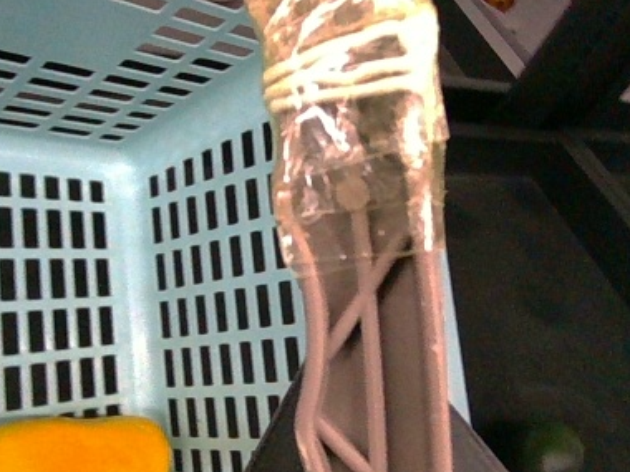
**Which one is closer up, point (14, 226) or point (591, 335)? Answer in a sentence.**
Point (14, 226) is closest.

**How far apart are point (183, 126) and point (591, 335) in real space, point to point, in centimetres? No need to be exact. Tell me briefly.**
Approximately 68 cm.

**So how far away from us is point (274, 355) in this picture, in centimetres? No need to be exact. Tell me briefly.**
Depth: 31 cm.

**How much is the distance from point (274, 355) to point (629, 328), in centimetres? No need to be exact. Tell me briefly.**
74 cm or so.

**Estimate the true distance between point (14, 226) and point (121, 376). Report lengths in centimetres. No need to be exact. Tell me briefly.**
Best guess: 10 cm.

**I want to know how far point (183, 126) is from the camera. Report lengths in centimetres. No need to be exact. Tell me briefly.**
Looks like 35 cm.

